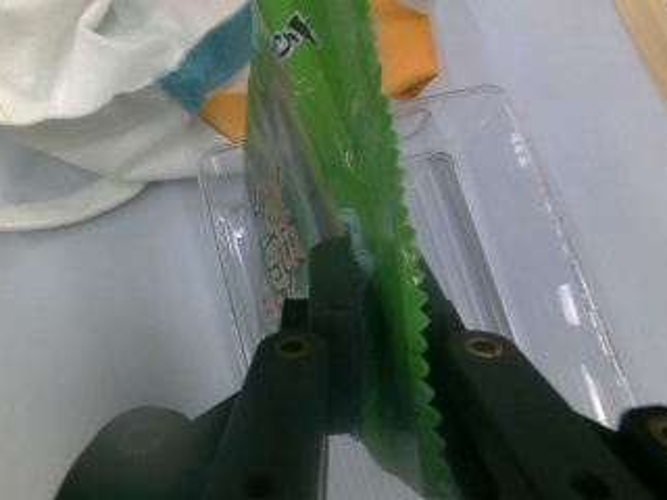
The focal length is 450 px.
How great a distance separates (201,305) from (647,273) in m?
0.28

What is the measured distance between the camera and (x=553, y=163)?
0.31 metres

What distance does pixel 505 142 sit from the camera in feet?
1.00

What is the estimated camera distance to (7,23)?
0.22 meters

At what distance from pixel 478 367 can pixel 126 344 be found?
0.799 ft

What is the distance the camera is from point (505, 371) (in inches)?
2.56

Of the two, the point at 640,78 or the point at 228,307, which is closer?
the point at 228,307

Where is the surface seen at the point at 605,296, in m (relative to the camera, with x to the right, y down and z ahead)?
(0.172, 0.030, 0.289)

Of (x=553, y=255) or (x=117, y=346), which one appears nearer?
(x=117, y=346)

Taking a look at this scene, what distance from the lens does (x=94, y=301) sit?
264 mm

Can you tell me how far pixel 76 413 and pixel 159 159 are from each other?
0.499ft

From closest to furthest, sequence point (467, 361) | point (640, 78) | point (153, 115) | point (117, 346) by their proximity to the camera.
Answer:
point (467, 361) → point (153, 115) → point (117, 346) → point (640, 78)

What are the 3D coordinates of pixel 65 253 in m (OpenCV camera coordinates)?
(-0.162, 0.002, 0.268)

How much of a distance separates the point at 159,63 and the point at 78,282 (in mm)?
137

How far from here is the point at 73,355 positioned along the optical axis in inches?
10.11

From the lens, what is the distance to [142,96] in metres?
0.21

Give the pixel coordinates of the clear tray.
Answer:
[530,259]

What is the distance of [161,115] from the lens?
8.98 inches
